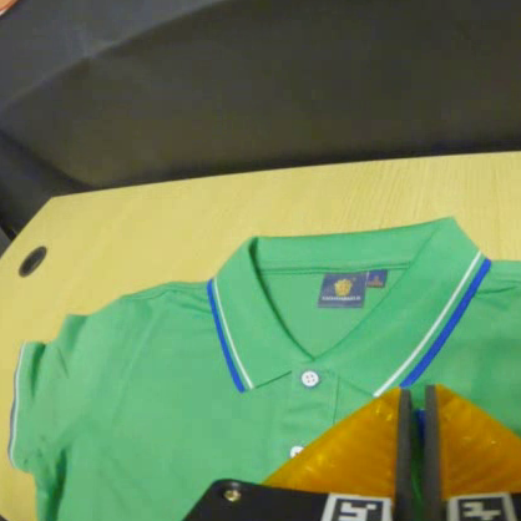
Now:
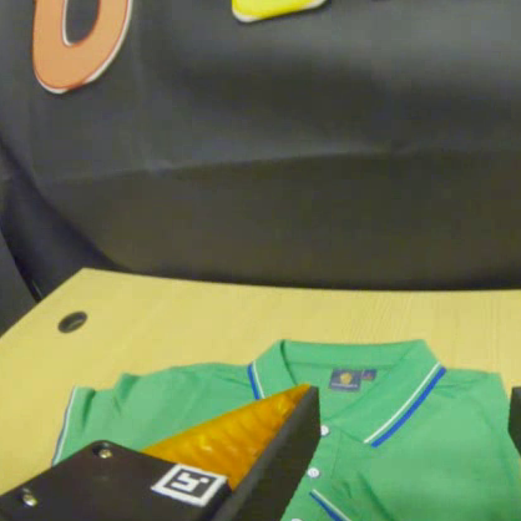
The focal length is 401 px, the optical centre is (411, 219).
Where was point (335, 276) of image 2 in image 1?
[327, 150]
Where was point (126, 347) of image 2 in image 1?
[79, 280]
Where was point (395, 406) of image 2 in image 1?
[421, 325]
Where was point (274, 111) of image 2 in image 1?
out of view
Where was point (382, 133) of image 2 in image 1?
out of view
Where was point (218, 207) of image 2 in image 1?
[171, 83]
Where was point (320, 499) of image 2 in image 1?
hidden
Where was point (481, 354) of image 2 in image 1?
out of view
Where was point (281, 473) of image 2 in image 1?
on the gripper
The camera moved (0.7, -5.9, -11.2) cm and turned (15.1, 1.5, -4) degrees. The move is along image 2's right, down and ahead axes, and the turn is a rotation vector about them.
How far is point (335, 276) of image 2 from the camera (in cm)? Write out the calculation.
In image 1: (327, 150)
Lens distortion: too large to triangulate
Depth ≈ 46.3 cm
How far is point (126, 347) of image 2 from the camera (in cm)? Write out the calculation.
In image 1: (79, 280)
Lens distortion: too large to triangulate
Depth ≈ 36.3 cm
